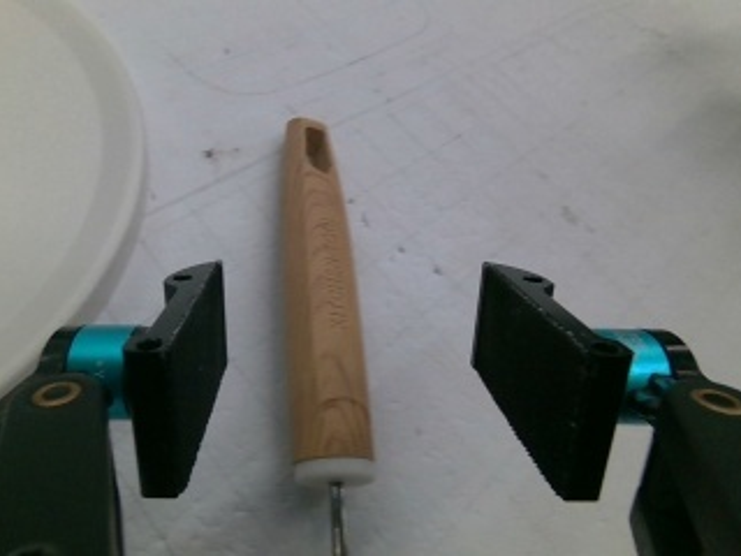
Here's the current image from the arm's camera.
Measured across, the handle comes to 21 mm.
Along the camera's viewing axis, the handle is 141 mm out.
